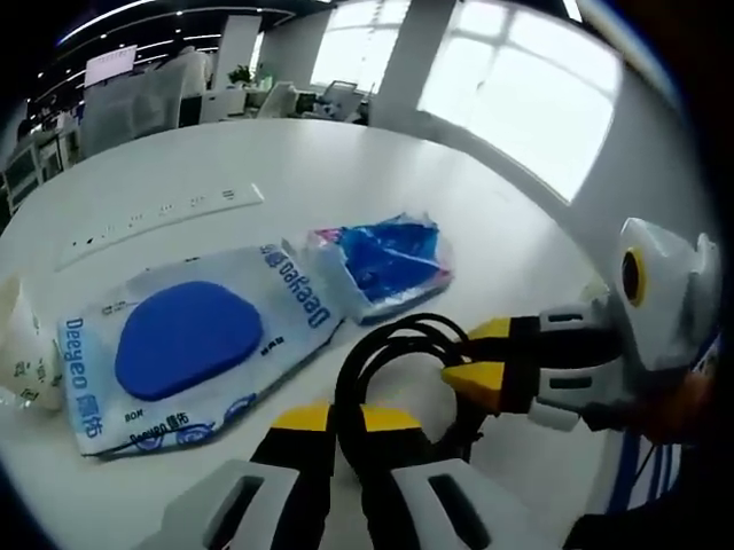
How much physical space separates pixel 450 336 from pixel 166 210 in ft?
1.149

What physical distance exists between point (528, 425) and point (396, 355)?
0.152 metres

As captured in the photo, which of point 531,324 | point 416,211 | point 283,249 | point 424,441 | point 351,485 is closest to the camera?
point 424,441

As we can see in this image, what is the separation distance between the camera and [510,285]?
0.272 meters

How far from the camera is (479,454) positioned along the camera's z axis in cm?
13.4

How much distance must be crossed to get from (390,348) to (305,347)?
0.057 m

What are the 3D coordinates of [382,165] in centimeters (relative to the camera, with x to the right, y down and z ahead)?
(4.9, -23.5, 41.7)

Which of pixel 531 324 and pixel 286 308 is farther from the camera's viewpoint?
pixel 286 308

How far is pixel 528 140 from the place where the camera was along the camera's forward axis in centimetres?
119.1

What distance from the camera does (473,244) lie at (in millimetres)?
306

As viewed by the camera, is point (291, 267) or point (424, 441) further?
point (291, 267)

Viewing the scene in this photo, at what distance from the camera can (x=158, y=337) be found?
125mm

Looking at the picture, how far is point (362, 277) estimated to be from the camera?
19.9 centimetres

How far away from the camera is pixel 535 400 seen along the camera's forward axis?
0.292 feet

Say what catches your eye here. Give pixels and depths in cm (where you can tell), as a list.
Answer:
- blue packet (384, 261): 20.8 cm
- coiled black cable (396, 355)
- white wipes packet (189, 344): 13.1 cm

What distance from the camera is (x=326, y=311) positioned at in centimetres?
18.0

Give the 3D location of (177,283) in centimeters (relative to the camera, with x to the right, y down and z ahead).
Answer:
(-15.2, -0.5, 16.6)

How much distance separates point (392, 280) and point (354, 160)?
0.987 ft
